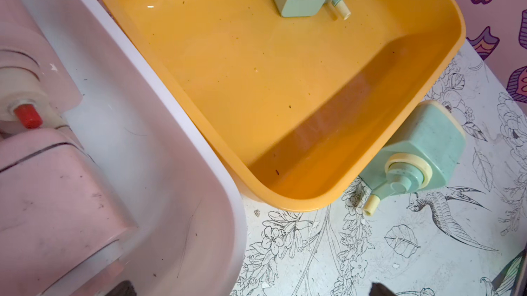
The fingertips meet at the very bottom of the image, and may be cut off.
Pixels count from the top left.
I need to know whether the white tray at pixel x=136, y=132 is less than 0.07m from the hand's fingertips.
Answer: no
